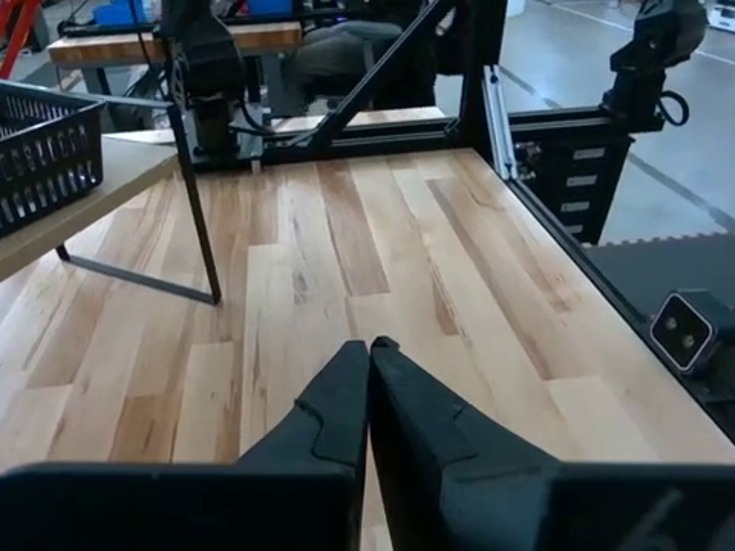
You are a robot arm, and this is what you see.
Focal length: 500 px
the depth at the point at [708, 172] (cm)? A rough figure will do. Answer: 255 cm
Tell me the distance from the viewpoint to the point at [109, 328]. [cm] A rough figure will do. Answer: 42 cm
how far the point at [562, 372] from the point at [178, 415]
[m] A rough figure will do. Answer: 0.28 m
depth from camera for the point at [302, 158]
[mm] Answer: 692 mm
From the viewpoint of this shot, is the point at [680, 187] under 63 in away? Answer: Nope
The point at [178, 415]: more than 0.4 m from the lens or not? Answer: Nope
